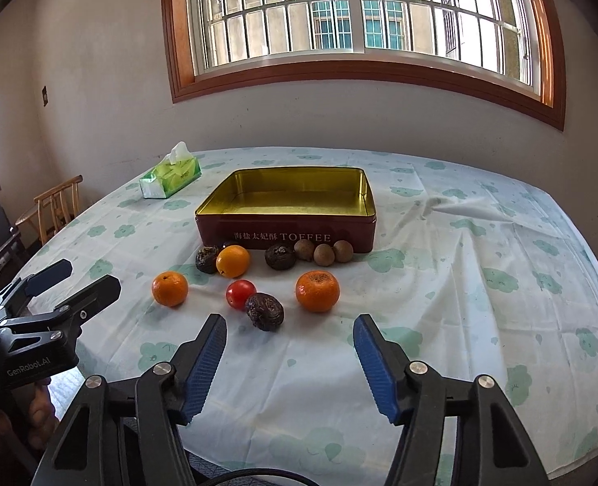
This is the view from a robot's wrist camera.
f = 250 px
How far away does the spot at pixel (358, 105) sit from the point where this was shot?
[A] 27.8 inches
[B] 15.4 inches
[A]
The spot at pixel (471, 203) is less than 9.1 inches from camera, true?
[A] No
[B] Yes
[A]
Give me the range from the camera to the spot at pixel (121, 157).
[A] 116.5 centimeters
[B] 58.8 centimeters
[A]
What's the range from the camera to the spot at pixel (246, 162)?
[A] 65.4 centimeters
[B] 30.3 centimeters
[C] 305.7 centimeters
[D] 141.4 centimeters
[A]
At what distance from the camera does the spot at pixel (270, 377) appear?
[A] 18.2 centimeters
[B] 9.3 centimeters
[A]
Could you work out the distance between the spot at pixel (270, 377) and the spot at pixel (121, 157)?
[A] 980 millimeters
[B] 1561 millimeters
[B]
